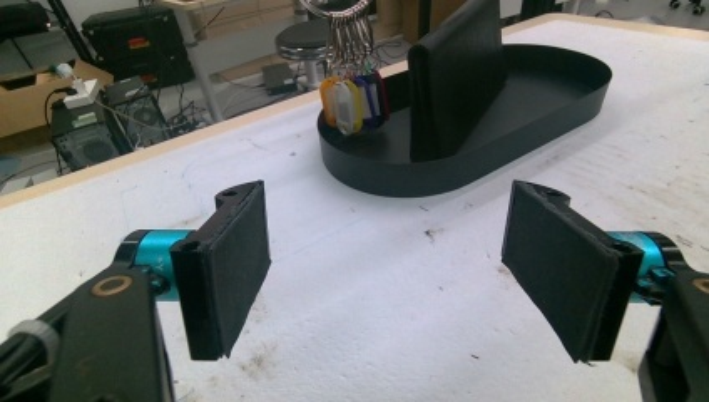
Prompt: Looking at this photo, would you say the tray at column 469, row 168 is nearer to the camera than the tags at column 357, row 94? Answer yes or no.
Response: yes

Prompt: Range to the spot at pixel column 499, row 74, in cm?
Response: 38.0

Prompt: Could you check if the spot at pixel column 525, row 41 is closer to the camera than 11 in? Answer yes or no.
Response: no

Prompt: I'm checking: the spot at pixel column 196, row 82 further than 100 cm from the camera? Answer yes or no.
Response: yes

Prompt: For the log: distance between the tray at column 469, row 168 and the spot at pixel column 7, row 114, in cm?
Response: 219.8

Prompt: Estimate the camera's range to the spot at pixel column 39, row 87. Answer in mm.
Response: 1760

